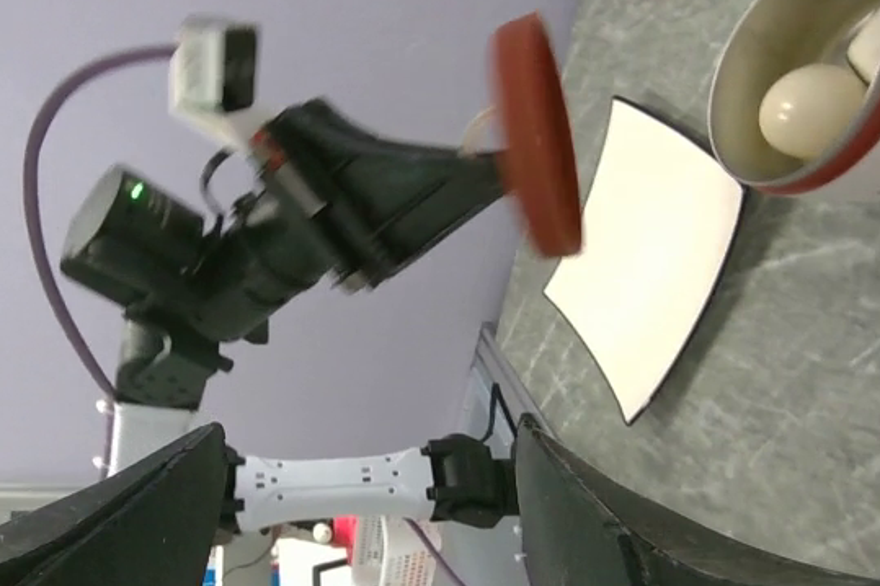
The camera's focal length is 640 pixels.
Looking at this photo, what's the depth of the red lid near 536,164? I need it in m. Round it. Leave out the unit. 0.26
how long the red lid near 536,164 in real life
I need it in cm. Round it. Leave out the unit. 10
